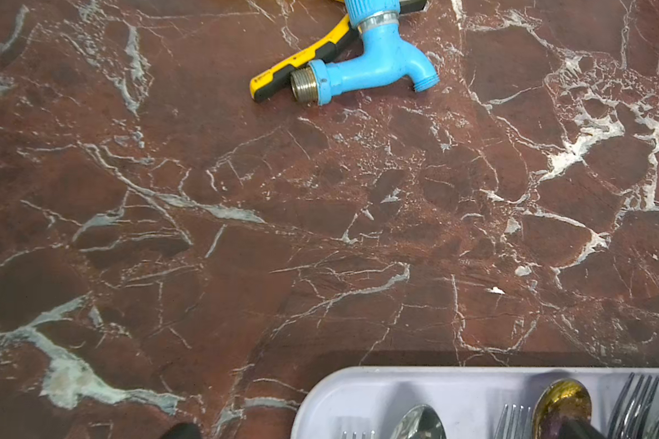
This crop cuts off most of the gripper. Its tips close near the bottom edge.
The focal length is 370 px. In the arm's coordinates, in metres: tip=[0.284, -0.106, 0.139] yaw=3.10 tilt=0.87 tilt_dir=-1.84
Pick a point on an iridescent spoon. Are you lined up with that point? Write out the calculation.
Iridescent spoon: pixel (563, 403)
Where the gripper would land if lowered straight down: (321, 406)
Gap right in the picture ≈ 0.138 m
Gap up in the picture ≈ 0.001 m
Picture right, in the arm's axes = (cos(yaw), sin(yaw)) = (cos(3.10), sin(3.10)) = (-0.999, 0.042)
Picture up, in the arm's axes = (-sin(yaw), cos(yaw)) = (-0.042, -0.999)
Move = gap right × picture right + gap up × picture up = 0.138 × (-0.999, 0.042) + 0.001 × (-0.042, -0.999) = (-0.138, 0.005) m
Goal = tip + move = (0.284, -0.106) + (-0.138, 0.005) = (0.146, -0.101) m
Length of the move = √((-0.138)² + 0.005²) = 0.138 m
Lined up (within 0.02 m)? 0.138 ≥ 0.02, so no
